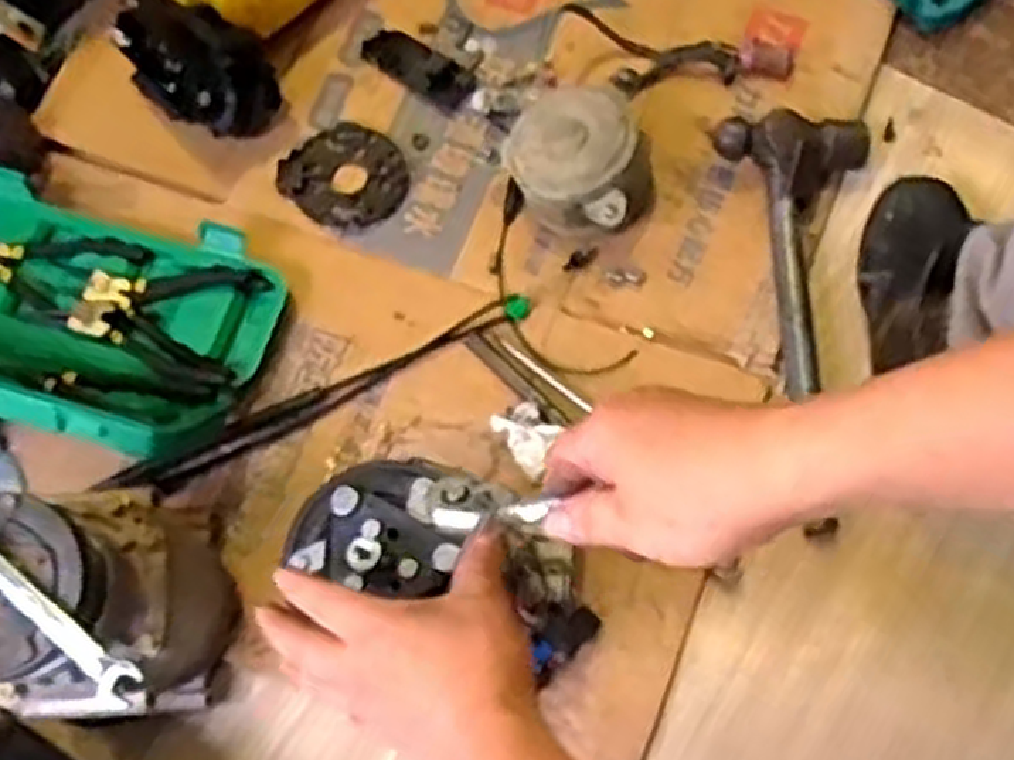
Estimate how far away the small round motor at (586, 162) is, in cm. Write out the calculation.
Edge pixels: (579, 84), (579, 238)
Actual span ≈ 11.9 cm
Span in pixels = 238 − 84 = 154 px
Focal length ≈ 1110 px
Depth = focal length × actual span / span in pixels = 1110 × 11.9 / 154 = 85.8 cm
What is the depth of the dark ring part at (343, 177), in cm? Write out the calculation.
Edge pixels: (274, 180), (411, 180)
Actual span ≈ 11.0 cm
Span in pixels = 411 − 274 = 137 px
Depth = focal length × actual span / span in pixels = 1110 × 11.0 / 137 = 89.1 cm
